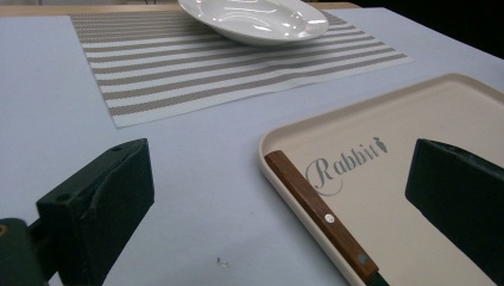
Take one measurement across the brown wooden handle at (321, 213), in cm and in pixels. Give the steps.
Physical size: about 1.3 cm
Opposite edges: (313, 221), (329, 208)
Size in the image = sqrt((329 - 313)^2 + (221 - 208)^2) = 21 px
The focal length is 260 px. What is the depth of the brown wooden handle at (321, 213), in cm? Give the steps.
Depth = focal length * physical size / size in the image = 260 * 1.3 / 21 = 16.1 cm
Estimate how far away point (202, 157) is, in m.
0.194
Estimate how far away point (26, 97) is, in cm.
20.9
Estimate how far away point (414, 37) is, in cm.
51.1
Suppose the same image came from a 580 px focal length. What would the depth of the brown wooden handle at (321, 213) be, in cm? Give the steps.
Depth = focal length * physical size / size in the image = 580 * 1.3 / 21 = 35.9 cm
